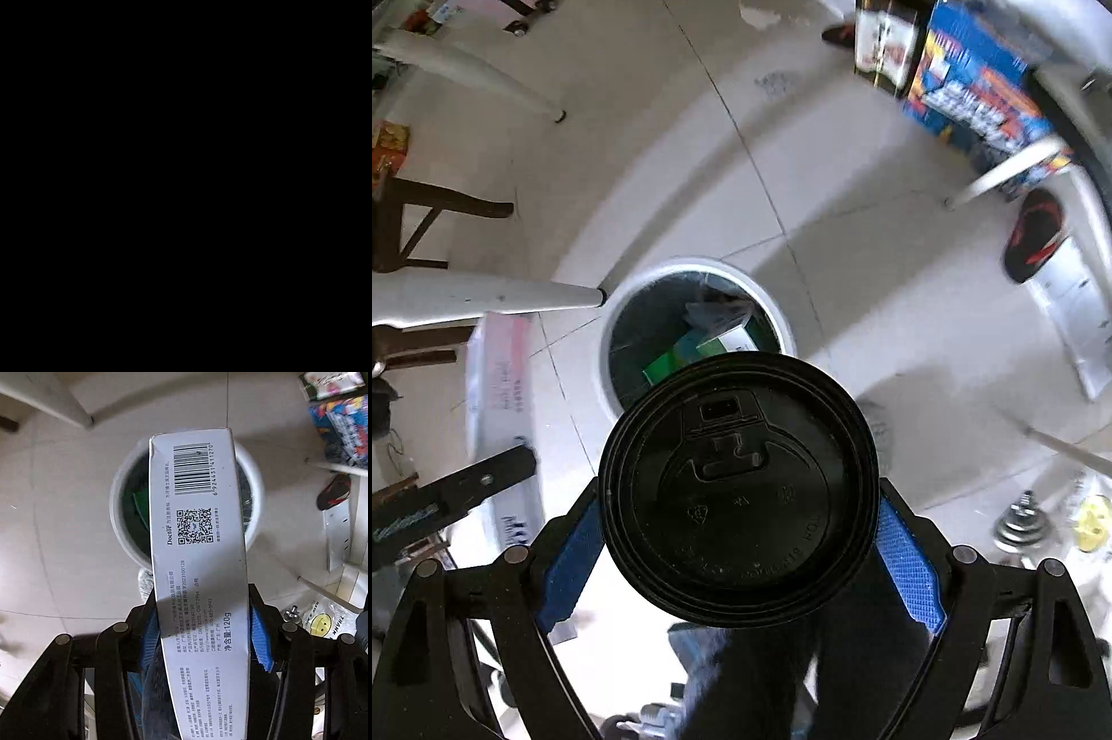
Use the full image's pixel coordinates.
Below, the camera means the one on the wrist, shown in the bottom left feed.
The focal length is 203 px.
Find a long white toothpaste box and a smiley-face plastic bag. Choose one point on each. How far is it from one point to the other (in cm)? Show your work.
Long white toothpaste box: pixel (198, 542), depth ≈ 9.8 cm
Smiley-face plastic bag: pixel (323, 621), depth ≈ 75.6 cm
Gap across the image ≈ 68.5 cm
Depth gap = 75.6 - 9.8 = 65.8 cm
Distance = √(gap across the image² + depth gap²) = √(68.5² + 65.8²) = 95.0 cm
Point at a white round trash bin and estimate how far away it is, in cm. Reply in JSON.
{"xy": [251, 466], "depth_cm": 31.5}
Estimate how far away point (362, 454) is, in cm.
47.3
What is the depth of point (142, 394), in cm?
45.9
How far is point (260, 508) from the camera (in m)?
0.342
